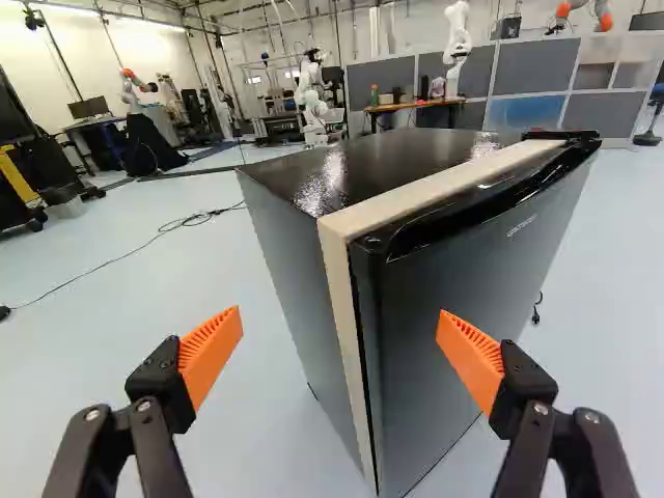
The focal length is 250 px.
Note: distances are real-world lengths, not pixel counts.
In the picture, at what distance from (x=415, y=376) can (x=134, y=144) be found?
538.3cm

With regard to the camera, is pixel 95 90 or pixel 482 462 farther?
pixel 95 90

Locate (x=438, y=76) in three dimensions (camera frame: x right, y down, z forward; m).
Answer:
(1.048, -2.018, 2.700)

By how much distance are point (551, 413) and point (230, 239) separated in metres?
2.085

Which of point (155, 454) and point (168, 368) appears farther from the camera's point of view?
point (168, 368)

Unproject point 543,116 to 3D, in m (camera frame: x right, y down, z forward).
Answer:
(2.445, -1.748, 2.976)

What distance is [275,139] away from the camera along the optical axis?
564.3cm

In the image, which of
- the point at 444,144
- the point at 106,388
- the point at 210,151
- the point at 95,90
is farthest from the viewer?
the point at 210,151

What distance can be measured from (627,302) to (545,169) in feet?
4.327

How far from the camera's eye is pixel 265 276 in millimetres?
1471

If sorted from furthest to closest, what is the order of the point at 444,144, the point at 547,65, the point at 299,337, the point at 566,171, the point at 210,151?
the point at 210,151
the point at 547,65
the point at 299,337
the point at 444,144
the point at 566,171

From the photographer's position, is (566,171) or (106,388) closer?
(566,171)

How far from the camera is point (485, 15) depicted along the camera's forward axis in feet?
19.632

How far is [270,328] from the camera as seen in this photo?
1.126 m

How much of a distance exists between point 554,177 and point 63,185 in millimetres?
4209

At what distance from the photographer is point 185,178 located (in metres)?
3.830

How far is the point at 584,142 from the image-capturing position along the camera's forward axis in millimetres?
363

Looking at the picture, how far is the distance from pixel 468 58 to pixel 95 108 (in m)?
5.659

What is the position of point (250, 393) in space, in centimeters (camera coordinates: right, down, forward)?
(-32.8, 47.7, 87.8)

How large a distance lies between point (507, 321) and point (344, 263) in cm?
40.7

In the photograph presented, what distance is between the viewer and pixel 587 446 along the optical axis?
88 mm

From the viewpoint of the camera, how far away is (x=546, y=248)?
0.417 metres

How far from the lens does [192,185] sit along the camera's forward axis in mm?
3463
